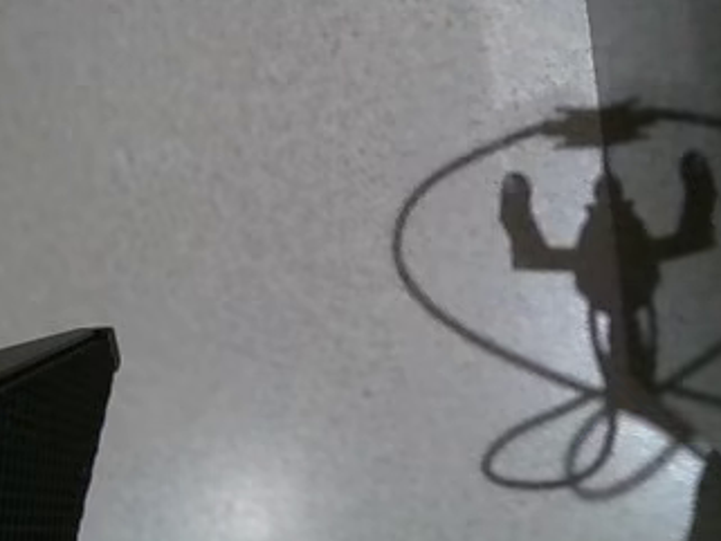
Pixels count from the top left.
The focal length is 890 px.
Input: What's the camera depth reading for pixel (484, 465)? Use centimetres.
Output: 52.2
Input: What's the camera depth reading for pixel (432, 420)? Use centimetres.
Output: 53.2
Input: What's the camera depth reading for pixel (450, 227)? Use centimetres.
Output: 52.1
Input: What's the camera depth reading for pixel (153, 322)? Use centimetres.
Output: 59.3
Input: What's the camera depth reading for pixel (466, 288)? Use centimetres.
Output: 52.1
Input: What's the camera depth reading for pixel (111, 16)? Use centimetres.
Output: 58.9
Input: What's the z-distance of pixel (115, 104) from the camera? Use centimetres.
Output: 59.3
